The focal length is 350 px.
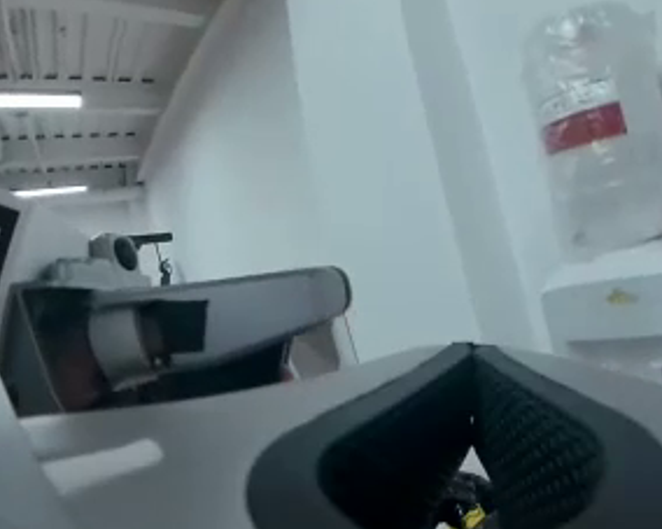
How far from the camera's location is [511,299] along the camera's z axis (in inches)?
33.64

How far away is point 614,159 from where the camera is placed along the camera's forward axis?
1.337ft

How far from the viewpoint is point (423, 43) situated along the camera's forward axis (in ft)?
2.49

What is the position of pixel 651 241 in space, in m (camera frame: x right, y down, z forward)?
(0.528, -0.012, 0.431)

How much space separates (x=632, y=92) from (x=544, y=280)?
1.878ft

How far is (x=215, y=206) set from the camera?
2890mm

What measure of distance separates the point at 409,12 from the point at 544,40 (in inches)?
16.87

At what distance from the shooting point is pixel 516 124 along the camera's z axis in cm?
76.5

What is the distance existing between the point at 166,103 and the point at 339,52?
3.51 metres

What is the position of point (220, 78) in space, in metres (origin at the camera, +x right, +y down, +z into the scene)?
(-0.892, -1.296, 2.488)

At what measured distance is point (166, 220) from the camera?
4.61 metres

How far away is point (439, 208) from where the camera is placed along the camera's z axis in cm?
77.3

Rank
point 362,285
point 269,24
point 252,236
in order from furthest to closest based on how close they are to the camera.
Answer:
point 252,236 > point 269,24 > point 362,285

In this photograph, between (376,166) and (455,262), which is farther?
(376,166)

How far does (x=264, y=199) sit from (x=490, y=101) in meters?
1.54

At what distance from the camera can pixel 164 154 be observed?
14.165 feet

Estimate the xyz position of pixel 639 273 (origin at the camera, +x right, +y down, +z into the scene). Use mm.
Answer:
(441, 38, 389)

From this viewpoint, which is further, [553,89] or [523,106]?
[523,106]

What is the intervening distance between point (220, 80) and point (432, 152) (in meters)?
2.31

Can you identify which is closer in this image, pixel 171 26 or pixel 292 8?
pixel 292 8

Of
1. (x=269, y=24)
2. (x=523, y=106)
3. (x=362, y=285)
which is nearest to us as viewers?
(x=523, y=106)

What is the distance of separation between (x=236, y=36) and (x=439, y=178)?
2143 mm

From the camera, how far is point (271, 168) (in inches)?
78.35
